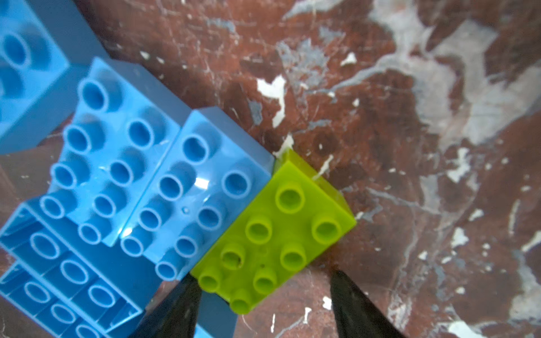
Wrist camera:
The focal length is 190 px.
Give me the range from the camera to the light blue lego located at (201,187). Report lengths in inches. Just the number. 2.7
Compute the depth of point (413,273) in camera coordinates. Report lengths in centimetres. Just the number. 9.1
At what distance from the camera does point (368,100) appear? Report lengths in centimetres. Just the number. 6.9
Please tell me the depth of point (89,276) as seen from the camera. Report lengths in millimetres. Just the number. 88
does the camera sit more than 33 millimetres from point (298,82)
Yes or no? Yes
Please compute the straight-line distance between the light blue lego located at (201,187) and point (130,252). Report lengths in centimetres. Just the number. 4.2
